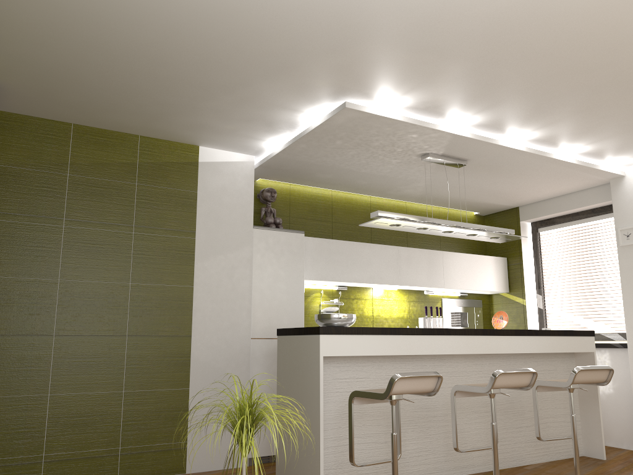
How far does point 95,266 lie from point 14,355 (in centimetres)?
83

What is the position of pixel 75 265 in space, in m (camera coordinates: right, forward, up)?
(-1.86, 4.22, -0.21)

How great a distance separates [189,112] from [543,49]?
2.50 metres

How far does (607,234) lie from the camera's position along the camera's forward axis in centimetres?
592

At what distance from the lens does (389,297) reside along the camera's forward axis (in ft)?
20.5

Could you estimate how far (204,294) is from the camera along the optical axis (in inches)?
185

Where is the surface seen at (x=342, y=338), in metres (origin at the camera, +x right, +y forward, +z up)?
(0.18, 3.74, -0.69)

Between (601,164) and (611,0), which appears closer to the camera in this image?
(611,0)

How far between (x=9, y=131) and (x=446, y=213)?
4.85 m

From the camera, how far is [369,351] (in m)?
3.83

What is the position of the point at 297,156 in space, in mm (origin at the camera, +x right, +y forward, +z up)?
(-169, 4905, 727)

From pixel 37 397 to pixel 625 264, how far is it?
5.35 meters

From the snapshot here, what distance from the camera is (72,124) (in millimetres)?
4382

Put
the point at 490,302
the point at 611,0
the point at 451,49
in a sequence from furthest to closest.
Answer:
the point at 490,302
the point at 451,49
the point at 611,0

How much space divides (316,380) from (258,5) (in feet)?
7.60

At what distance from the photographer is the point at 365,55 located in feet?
11.0

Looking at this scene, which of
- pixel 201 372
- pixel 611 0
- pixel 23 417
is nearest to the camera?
pixel 611 0

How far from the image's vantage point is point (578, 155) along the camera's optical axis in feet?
16.9

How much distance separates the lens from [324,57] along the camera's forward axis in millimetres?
3382

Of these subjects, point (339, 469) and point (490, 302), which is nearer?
point (339, 469)

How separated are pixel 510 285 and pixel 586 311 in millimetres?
945

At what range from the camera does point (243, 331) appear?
15.8ft

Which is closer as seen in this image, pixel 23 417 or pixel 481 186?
pixel 23 417
